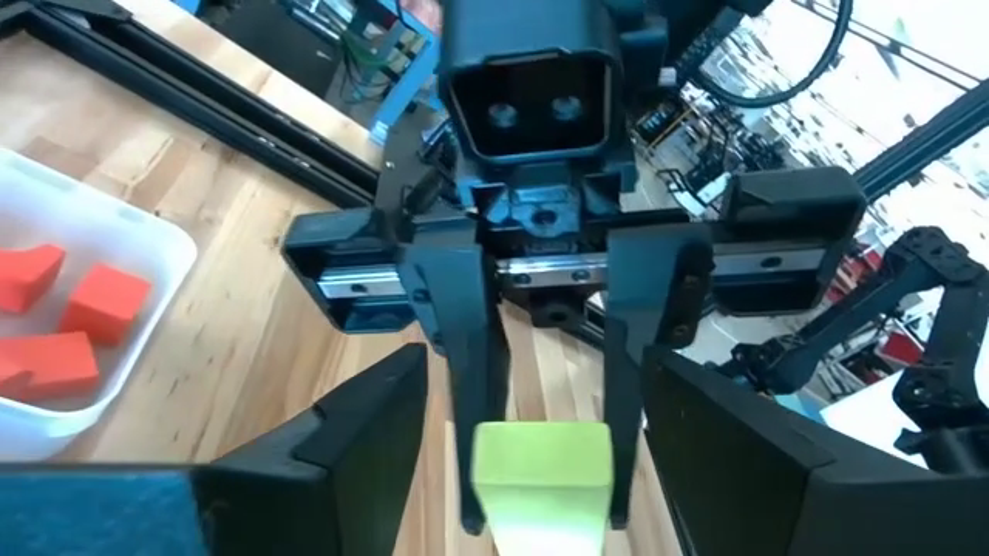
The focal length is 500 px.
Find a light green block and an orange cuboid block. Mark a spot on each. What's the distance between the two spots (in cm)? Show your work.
Light green block: pixel (541, 479), depth ~ 12.2 cm
Orange cuboid block: pixel (108, 295), depth ~ 27.7 cm
Difference across the image ~ 23.2 cm
Depth difference = 27.7 - 12.2 = 15.5 cm
Straight-line distance = sqrt(difference across the image**2 + depth difference**2) = sqrt(23.2**2 + 15.5**2) = 27.9 cm
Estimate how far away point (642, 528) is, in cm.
51.7
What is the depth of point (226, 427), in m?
0.306
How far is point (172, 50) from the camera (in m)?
0.468
